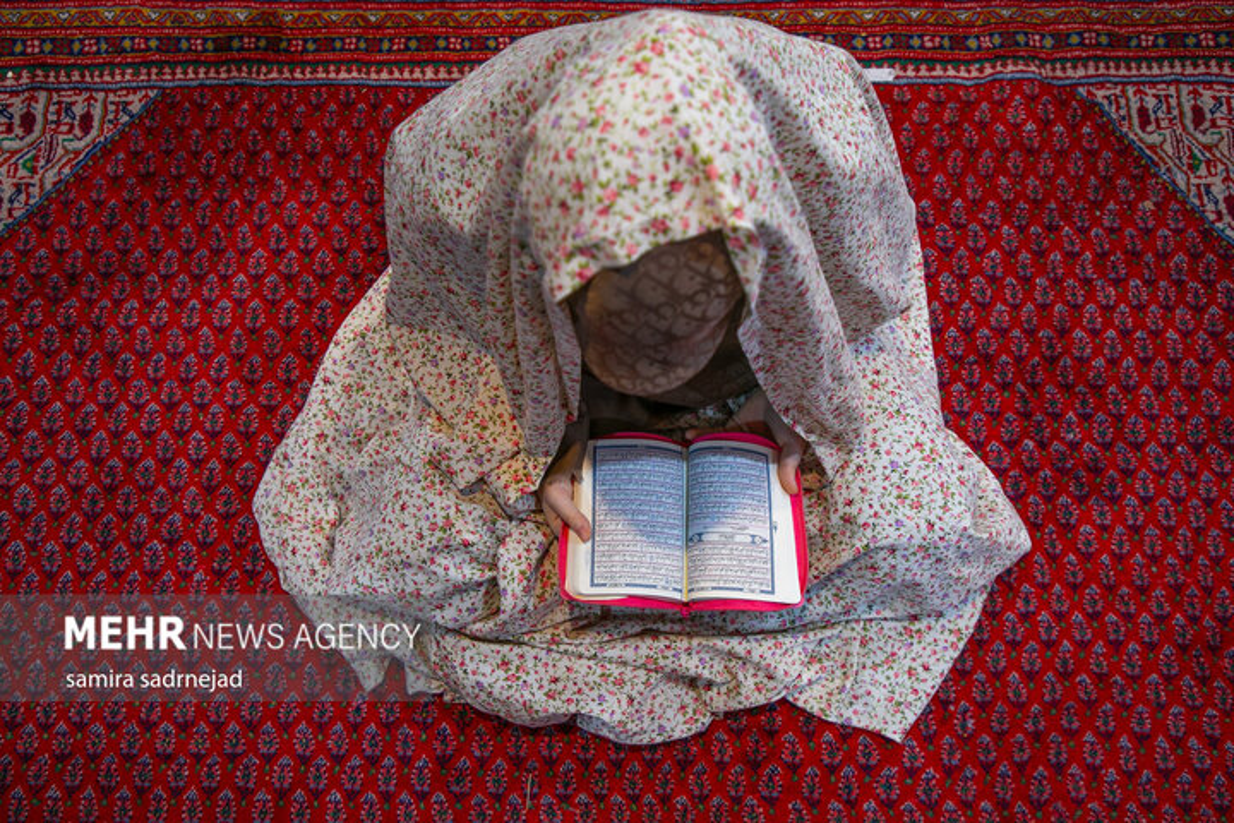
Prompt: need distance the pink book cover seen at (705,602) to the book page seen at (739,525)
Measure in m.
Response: 0.067 m or so.

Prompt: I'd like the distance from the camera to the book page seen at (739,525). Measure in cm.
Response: Looks like 99.9 cm.

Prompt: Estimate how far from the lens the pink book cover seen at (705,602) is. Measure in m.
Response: It's roughly 0.993 m from the lens.

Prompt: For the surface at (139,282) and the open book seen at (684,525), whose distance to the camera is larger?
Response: The surface at (139,282) is farther.

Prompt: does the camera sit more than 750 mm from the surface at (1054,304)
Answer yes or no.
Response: yes

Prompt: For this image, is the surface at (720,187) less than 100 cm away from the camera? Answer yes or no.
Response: yes

